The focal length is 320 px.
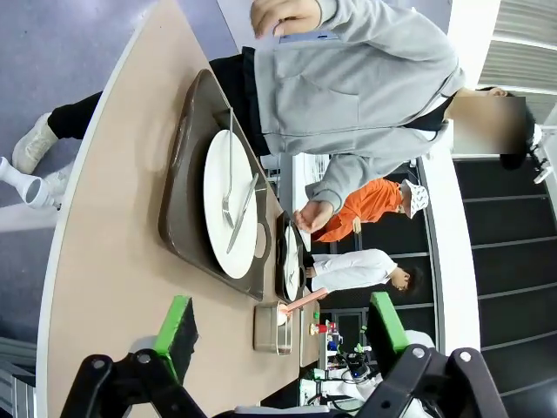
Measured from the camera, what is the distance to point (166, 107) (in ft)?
1.249

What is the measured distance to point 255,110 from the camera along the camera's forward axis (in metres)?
0.861

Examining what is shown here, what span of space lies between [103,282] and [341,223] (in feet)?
6.550

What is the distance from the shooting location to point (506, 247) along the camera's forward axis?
4053mm

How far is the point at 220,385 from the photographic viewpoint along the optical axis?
0.463 metres

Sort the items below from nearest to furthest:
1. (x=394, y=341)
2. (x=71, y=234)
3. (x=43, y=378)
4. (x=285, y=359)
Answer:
(x=394, y=341) < (x=43, y=378) < (x=71, y=234) < (x=285, y=359)

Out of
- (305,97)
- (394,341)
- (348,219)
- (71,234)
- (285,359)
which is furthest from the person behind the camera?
(348,219)

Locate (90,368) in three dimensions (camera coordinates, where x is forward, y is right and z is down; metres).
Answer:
(0.083, -0.062, 0.051)

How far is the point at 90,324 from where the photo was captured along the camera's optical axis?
0.226 meters

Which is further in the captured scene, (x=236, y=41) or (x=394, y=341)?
(x=236, y=41)

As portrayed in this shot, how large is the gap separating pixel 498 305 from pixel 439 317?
3.102ft

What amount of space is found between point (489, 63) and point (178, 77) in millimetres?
4476

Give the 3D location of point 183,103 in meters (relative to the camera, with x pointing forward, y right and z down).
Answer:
(0.426, -0.138, -0.161)

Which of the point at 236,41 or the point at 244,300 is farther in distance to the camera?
the point at 236,41

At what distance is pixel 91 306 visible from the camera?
0.763 feet

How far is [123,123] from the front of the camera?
0.962 ft

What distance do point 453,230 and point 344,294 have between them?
6.979 feet

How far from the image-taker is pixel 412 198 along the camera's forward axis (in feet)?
7.115

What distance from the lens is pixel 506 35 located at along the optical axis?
2741 millimetres

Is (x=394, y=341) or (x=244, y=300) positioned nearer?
(x=394, y=341)

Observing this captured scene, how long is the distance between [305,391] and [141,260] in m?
2.161

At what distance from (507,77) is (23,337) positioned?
5.411m

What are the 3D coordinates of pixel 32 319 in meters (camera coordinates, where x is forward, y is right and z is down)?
(0.842, -0.881, 0.377)
